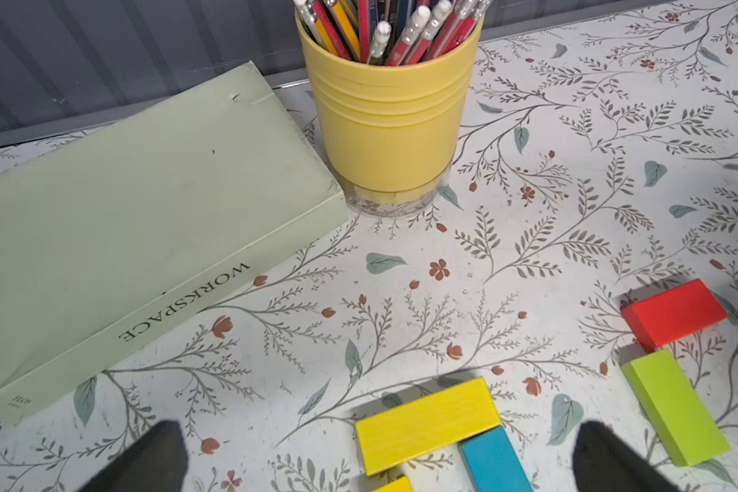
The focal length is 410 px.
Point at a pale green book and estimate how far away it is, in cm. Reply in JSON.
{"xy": [102, 240], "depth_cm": 30.5}
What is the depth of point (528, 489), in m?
0.241
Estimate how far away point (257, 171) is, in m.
0.334
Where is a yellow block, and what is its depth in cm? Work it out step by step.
Position in the image: (456, 413)
Edges: (361, 450), (492, 399)
Apparent size = √((492 − 361)² + (450 − 399)²) = 141 px
True size ≈ 8.8 cm
Depth = focal length × true size / apparent size = 410 × 8.8 / 141 = 25.6 cm
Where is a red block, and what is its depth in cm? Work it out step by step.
Position in the image: (680, 311)
Edges: (633, 331), (714, 296)
Apparent size = √((714 − 633)² + (331 − 296)²) = 88 px
True size ≈ 6.6 cm
Depth = focal length × true size / apparent size = 410 × 6.6 / 88 = 30.8 cm
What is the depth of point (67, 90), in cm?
43.9
